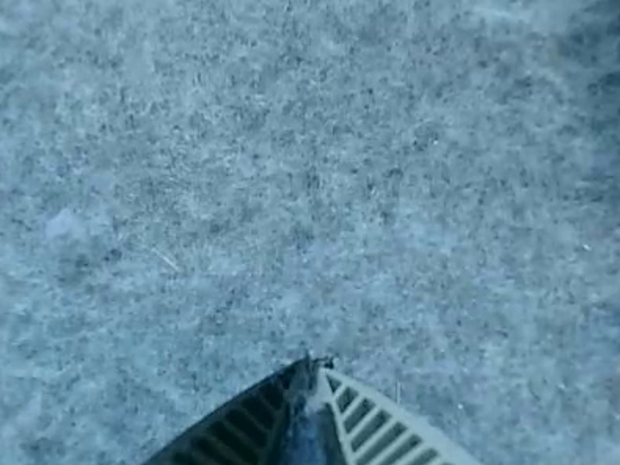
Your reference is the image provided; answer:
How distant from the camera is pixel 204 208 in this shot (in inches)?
5.55

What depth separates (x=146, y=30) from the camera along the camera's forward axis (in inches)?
5.76

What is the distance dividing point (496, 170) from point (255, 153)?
46 mm

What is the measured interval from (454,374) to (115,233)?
0.235 ft

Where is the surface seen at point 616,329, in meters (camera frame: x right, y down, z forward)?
(0.055, 0.017, 0.124)

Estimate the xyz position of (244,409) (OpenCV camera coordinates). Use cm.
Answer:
(-1.0, 2.8, 11.2)

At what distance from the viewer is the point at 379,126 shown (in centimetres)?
13.7

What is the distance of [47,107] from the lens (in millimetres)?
148

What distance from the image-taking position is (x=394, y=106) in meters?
0.14

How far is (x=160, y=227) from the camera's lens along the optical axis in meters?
0.14

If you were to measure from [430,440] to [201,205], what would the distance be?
2.63 inches

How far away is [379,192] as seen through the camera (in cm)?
13.6

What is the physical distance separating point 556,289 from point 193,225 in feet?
0.23

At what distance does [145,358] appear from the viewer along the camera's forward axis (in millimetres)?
139

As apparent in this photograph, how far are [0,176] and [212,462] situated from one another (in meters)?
0.08

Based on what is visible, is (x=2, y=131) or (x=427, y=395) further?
(x=2, y=131)

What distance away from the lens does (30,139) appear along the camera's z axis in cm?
14.8

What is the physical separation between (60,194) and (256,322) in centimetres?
4.8

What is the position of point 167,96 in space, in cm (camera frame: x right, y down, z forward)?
(-2.8, -2.7, 14.4)
